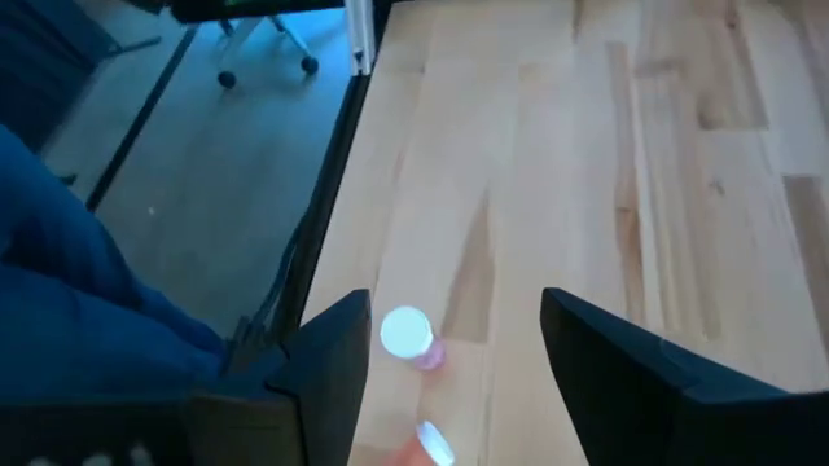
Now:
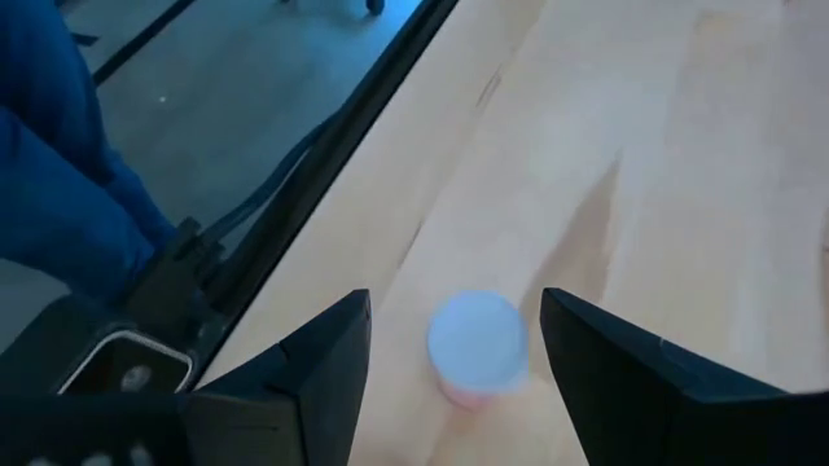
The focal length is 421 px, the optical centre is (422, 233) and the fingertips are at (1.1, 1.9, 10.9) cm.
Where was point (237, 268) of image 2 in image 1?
[276, 335]
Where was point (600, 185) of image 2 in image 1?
[478, 219]
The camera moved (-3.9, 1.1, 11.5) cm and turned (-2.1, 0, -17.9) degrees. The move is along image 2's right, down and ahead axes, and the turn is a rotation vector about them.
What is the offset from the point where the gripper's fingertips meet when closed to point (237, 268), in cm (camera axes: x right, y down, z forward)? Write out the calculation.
In image 1: (276, 335)
Lens distortion: small, but there's too little parallax to triangulate reliably
Depth by eye ≈ 18.4 cm
Right of the camera = (x - centre x) * depth / focal length = (237 - 422) * 18.4 / 421 = -8.1 cm
Down from the camera = (y - centre y) * depth / focal length = (268 - 233) * 18.4 / 421 = 1.5 cm
Offset = (right, down, depth) - fingertips = (-8.1, 1.5, 18.4) - (1.1, 1.9, 10.9) = (-9.2, -0.4, 7.5) cm
Between the fingers? no
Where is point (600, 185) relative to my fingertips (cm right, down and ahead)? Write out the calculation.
In image 1: (478, 219)
Lens distortion: small
Corrected for the turn = (478, 219) rotated by (2.1, 0, 17.9) degrees = (482, 222)
Disparity in x = 482 - 600 = -118 px
Pixels from centre = 482 - 422 = 60 px
Depth = (focal length * move right - pixels from centre * move ahead) / disparity = (421 * (-3.9) - 60 * 11.5) / (-118) = (-1641.9 - 690) / (-118) = -2331.9 / (-118) = 19.8 cm
Right of the camera = (x - centre x) * depth / focal length = (600 - 422) * 19.8 / 421 = 8.4 cm
Down from the camera = (y - centre y) * depth / focal length = (185 - 233) * 19.8 / 421 = -2.3 cm
Offset = (right, down, depth) - fingertips = (8.4, -2.3, 19.8) - (1.1, 1.9, 10.9) = (7.3, -4.2, 8.9) cm
Between the fingers? no
